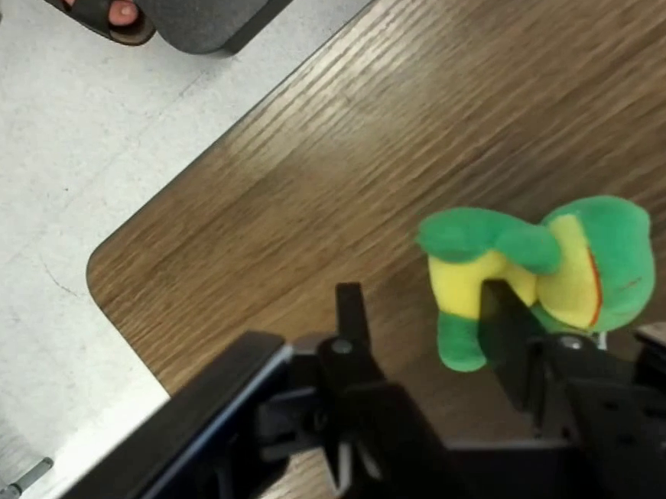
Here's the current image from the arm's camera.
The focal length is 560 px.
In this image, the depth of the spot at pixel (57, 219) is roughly 100.4 cm.
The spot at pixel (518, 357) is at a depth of 12.8 cm.
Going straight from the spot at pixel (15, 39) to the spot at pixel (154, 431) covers 105.9 cm.
